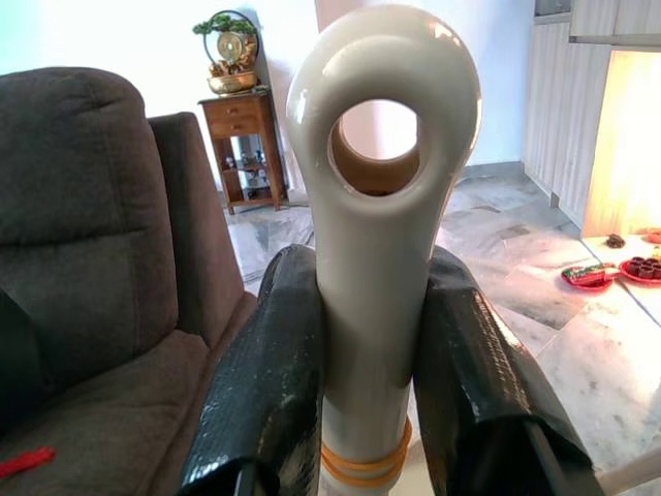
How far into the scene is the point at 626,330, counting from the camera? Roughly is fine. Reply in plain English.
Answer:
It's roughly 1.30 metres from the lens.
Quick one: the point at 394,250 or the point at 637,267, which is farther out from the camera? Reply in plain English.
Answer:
The point at 637,267 is further away.
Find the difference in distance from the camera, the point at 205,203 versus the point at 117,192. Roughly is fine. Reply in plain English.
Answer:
Roughly 0.20 metres.
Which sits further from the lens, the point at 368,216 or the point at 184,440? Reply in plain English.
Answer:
That would be the point at 184,440.
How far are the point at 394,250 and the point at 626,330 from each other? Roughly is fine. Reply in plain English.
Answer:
Around 1.55 metres.
